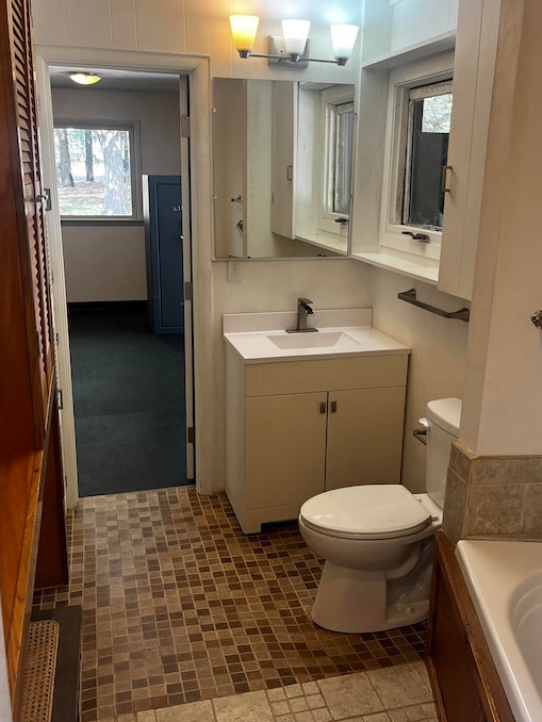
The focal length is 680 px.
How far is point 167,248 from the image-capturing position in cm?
619

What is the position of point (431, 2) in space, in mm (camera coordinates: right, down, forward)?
(630, -1404, 2628)

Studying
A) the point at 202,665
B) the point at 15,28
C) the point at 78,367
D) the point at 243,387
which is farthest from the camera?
the point at 78,367

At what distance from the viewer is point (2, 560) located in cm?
113

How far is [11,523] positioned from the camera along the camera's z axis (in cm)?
126

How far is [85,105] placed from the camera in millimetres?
6619

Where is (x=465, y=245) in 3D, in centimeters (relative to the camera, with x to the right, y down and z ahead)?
(64, -38, 220)

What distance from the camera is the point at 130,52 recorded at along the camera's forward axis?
2.89 metres

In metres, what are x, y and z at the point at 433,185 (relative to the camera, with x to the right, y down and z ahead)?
(0.68, -0.73, 2.81)

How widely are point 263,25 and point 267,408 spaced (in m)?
1.70

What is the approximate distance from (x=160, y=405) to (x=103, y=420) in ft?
1.38

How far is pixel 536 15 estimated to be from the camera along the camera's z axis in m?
1.66

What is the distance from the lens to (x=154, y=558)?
2.93 meters

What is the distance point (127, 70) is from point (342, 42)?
3.18 feet

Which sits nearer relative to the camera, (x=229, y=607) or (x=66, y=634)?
(x=66, y=634)

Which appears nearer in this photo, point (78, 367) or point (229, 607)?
point (229, 607)

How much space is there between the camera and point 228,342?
126 inches

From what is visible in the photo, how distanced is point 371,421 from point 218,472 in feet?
2.78

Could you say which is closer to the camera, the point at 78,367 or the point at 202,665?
the point at 202,665

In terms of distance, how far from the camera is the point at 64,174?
6924mm

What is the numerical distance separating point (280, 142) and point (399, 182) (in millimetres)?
595

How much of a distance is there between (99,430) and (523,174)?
311cm

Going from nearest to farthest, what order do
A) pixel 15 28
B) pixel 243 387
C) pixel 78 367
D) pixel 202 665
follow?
pixel 15 28, pixel 202 665, pixel 243 387, pixel 78 367
